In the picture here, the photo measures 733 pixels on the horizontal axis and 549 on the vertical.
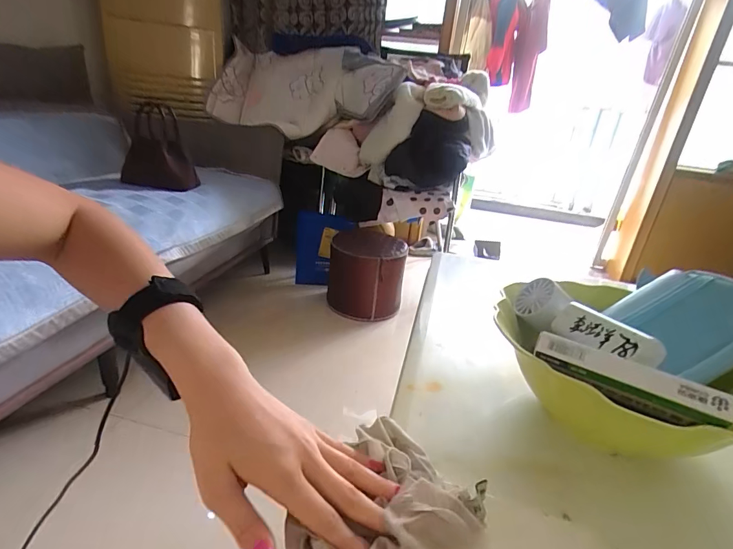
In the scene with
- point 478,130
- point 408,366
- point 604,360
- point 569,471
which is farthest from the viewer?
point 478,130

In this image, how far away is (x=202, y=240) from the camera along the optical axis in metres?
1.13

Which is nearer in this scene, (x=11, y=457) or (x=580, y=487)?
(x=580, y=487)

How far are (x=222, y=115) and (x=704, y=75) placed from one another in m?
2.46

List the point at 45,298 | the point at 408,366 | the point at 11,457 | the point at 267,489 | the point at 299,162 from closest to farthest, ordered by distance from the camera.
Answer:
the point at 267,489 → the point at 408,366 → the point at 45,298 → the point at 11,457 → the point at 299,162

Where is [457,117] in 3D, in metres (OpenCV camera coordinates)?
(0.379, -0.654, 1.639)

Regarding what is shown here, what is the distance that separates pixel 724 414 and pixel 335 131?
1.73 metres

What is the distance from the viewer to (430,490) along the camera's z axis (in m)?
0.26

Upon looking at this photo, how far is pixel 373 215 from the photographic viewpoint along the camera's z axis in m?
1.74

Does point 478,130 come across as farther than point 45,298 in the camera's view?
Yes

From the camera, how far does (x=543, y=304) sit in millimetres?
417

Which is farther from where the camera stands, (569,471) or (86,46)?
(86,46)

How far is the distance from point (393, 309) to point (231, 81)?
1.59 metres

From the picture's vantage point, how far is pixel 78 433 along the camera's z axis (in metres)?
0.88

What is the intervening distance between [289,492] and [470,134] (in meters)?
1.65

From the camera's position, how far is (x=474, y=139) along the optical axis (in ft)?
5.31

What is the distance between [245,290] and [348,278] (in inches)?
21.27

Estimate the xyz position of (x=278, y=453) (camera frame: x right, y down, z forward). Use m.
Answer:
(-0.055, 0.113, 0.247)

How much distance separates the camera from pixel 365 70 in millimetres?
1702

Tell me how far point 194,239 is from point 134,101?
4.588 ft

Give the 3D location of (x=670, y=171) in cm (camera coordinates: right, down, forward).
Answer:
(158.8, -53.8, 205.2)

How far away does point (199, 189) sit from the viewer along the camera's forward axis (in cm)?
134.9

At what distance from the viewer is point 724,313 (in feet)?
1.28
